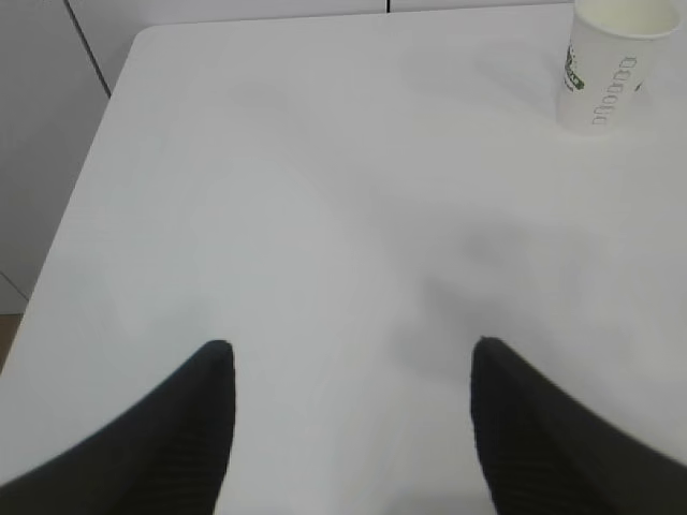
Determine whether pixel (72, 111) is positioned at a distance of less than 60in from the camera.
Yes.

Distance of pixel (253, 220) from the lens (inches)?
18.5in.

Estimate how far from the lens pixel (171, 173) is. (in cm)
51.2cm.

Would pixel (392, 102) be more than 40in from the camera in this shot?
No.

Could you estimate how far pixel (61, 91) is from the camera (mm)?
757mm.

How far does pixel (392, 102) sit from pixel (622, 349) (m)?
0.329m.

